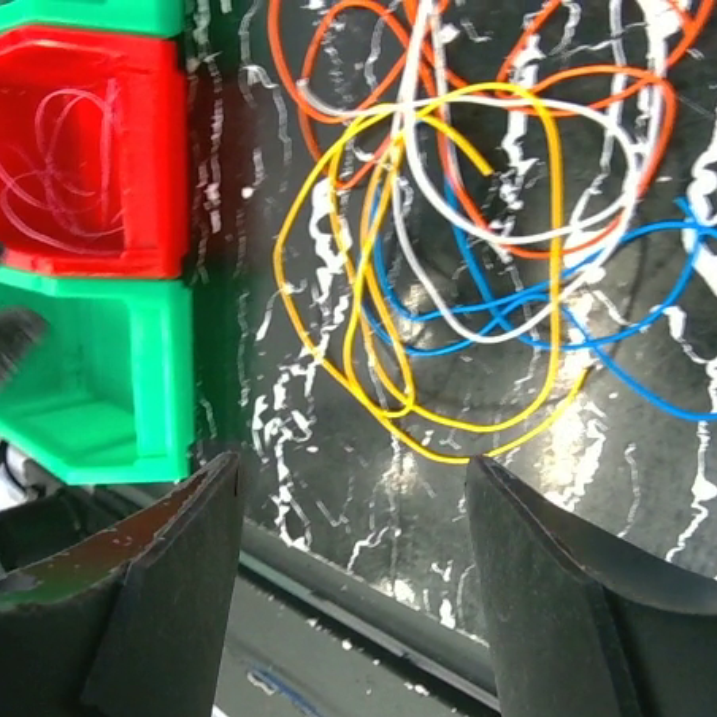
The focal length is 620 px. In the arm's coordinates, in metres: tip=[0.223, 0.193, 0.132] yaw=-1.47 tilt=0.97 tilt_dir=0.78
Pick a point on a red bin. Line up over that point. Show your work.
Red bin: at (64, 119)
Going straight down, the gripper lands at: (567, 396)
Gap right in the image ≈ -0.360 m
Gap up in the image ≈ 0.157 m
Image right, in the arm's axes = (cos(yaw), sin(yaw)) = (cos(-1.47), sin(-1.47)) = (0.101, -0.995)
Image up, in the arm's axes = (-sin(yaw), cos(yaw)) = (0.995, 0.101)
Move = gap right × image right + gap up × image up = -0.360 × (0.101, -0.995) + 0.157 × (0.995, 0.101) = (0.120, 0.374) m
Target = tip + move = (0.223, 0.193) + (0.120, 0.374) = (0.343, 0.567) m
Length of the move = √(0.120² + 0.374²) = 0.393 m
Already lined up (within 0.02 m)? 0.393 ≥ 0.02, so no
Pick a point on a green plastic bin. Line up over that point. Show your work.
Green plastic bin: at (95, 403)
Going straight down, the gripper lands at: (567, 396)
Gap right in the image ≈ -0.361 m
Gap up in the image ≈ -0.046 m
Image right, in the arm's axes = (cos(yaw), sin(yaw)) = (cos(-1.47), sin(-1.47)) = (0.101, -0.995)
Image up, in the arm's axes = (-sin(yaw), cos(yaw)) = (0.995, 0.101)
Move = gap right × image right + gap up × image up = -0.361 × (0.101, -0.995) + (-0.046) × (0.995, 0.101) = (-0.082, 0.355) m
Target = tip + move = (0.223, 0.193) + (-0.082, 0.355) = (0.141, 0.548) m
Length of the move = √((-0.082)² + 0.355²) = 0.364 m
Already lined up (within 0.02 m)? 0.364 ≥ 0.02, so no
